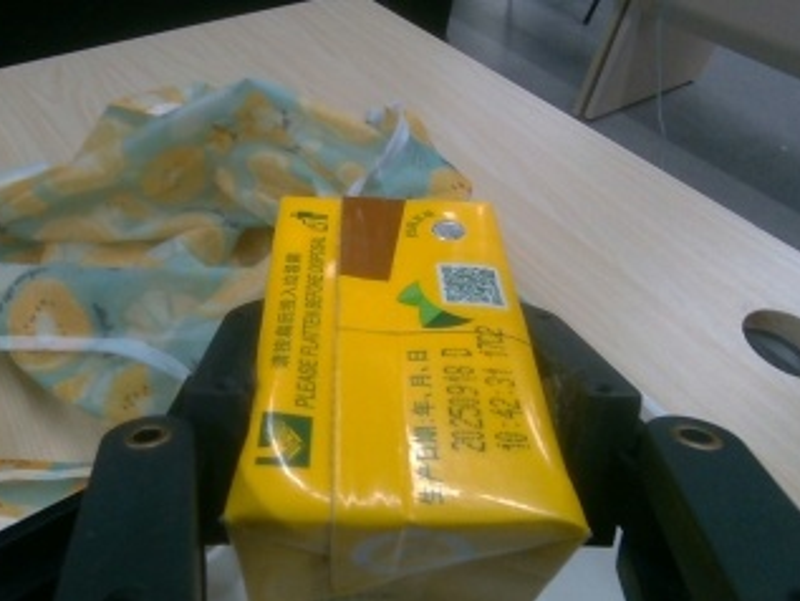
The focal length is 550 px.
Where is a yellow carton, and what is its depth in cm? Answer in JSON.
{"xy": [405, 498], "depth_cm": 6.4}
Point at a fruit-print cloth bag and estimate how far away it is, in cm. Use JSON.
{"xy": [76, 266], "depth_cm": 25.0}
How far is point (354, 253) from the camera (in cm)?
9.1
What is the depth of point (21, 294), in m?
0.256
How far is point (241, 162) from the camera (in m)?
0.310
